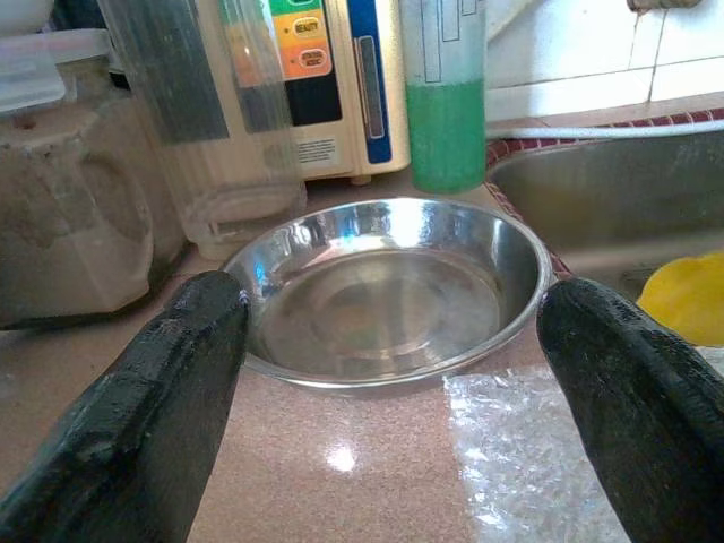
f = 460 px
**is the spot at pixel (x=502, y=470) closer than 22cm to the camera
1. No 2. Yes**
2. Yes

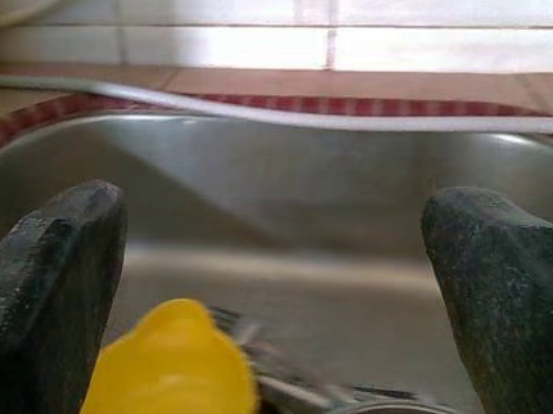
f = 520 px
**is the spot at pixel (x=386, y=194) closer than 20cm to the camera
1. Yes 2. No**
2. No

